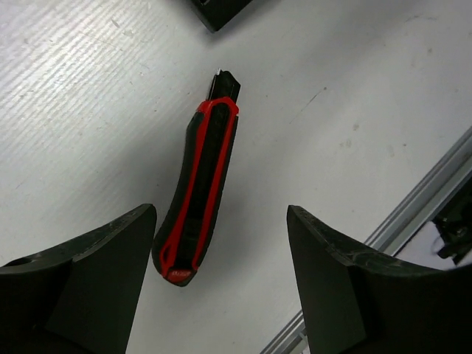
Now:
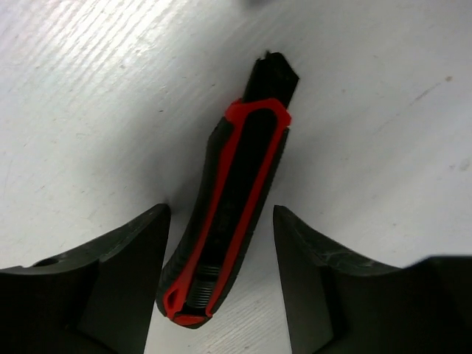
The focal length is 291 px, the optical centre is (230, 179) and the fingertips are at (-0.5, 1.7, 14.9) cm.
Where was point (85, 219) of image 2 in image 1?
[97, 194]
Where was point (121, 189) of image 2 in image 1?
[126, 168]
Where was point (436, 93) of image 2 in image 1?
[320, 97]
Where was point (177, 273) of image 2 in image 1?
[170, 229]
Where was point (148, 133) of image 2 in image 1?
[146, 125]
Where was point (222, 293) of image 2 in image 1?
[203, 248]
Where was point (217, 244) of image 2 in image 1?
[198, 205]
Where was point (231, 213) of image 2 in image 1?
[206, 179]
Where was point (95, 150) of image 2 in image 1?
[109, 139]
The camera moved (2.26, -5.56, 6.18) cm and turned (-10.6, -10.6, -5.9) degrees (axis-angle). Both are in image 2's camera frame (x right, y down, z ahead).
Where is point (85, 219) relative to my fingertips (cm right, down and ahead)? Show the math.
Same point in image 1: (97, 194)
Lens distortion: small
With the camera's turn undone = (97, 194) rotated by (10.6, 10.6, 5.9) degrees = (159, 130)
Parallax in y = 130 − 219 = -89 px
Pixels from centre = 130 − 179 = -49 px
Depth = (focal length × move down − pixels from centre × move ahead) ÷ parallax = (291 × (-5.56) − (-49) × 6.18) ÷ (-89) = (-1617.96 − (-302.82)) ÷ (-89) = -1315.14 ÷ (-89) = 14.8 cm
Right of the camera = (x − centre x) × depth ÷ focal length = (85 − 230) × 14.8 ÷ 291 = -7.4 cm
Down from the camera = (y − centre y) × depth ÷ focal length = (219 − 179) × 14.8 ÷ 291 = 2.0 cm
Offset = (right, down, depth) − fingertips = (-7.4, 2.0, 14.8) − (-0.5, 1.7, 14.9) = (-6.9, 0.3, -0.1) cm
Between the fingers? no
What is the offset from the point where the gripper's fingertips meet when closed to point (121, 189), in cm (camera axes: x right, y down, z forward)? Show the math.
Same point in image 1: (126, 168)
Lens distortion: small
With the camera's turn undone = (126, 168) rotated by (10.6, 10.6, 5.9) degrees = (186, 107)
Parallax in y = 107 − 189 = -82 px
Pixels from centre = 107 − 179 = -72 px
Depth = (focal length × move down − pixels from centre × move ahead) ÷ parallax = (291 × (-5.56) − (-72) × 6.18) ÷ (-82) = (-1617.96 − (-444.96)) ÷ (-82) = -1173 ÷ (-82) = 14.3 cm
Right of the camera = (x − centre x) × depth ÷ focal length = (121 − 230) × 14.3 ÷ 291 = -5.4 cm
Down from the camera = (y − centre y) × depth ÷ focal length = (189 − 179) × 14.3 ÷ 291 = 0.5 cm
Offset = (right, down, depth) − fingertips = (-5.4, 0.5, 14.3) − (-0.5, 1.7, 14.9) = (-4.9, -1.2, -0.6) cm
Between the fingers? maybe
